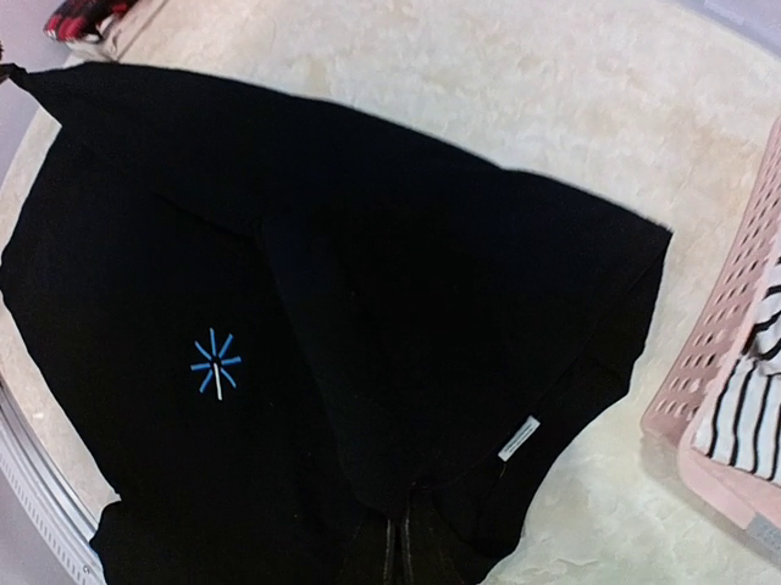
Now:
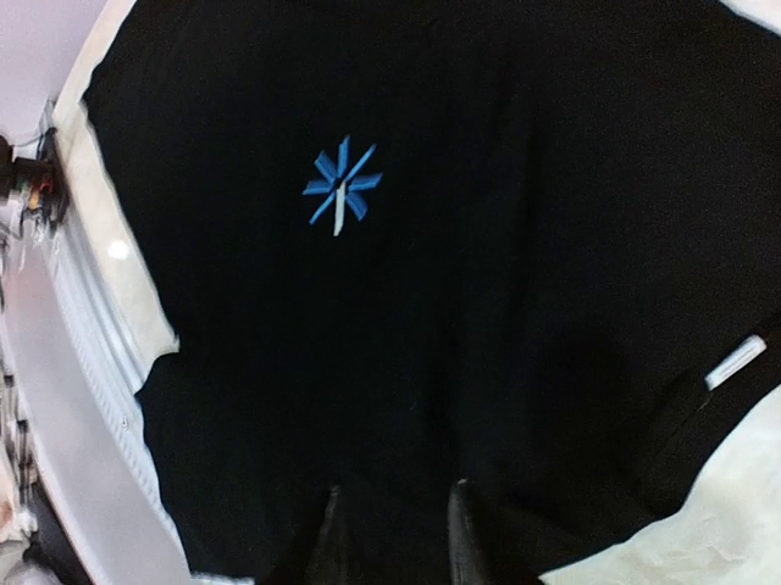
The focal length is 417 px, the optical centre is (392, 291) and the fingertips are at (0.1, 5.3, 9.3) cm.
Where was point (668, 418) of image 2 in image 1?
[478, 487]
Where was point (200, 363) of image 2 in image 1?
[140, 507]
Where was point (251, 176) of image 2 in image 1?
[151, 356]
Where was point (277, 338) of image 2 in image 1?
[193, 479]
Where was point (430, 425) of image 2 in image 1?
[309, 525]
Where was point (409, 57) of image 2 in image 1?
[243, 256]
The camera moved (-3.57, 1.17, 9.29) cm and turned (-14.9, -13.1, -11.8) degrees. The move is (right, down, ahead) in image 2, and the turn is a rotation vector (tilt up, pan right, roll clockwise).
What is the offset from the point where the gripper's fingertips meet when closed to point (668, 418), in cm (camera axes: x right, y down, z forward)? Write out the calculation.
Same point in image 1: (478, 487)
Lens distortion: too large to triangulate
Depth by eye ≈ 15.7 cm
Right of the camera ≈ 12.7 cm
Down from the camera ≈ 5.9 cm
From the fingertips = (right, down, depth) - fingertips = (12.7, 5.9, 15.7) - (0.1, 5.3, 9.3) = (12.6, 0.6, 6.4) cm
Between the fingers? no
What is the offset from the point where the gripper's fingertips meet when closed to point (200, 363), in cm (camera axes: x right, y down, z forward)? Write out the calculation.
Same point in image 1: (140, 507)
Lens distortion: too large to triangulate
Depth by eye ≈ 28.9 cm
Right of the camera ≈ -14.5 cm
Down from the camera ≈ 5.5 cm
From the fingertips = (right, down, depth) - fingertips = (-14.5, 5.5, 28.9) - (0.1, 5.3, 9.3) = (-14.6, 0.2, 19.6) cm
Between the fingers? no
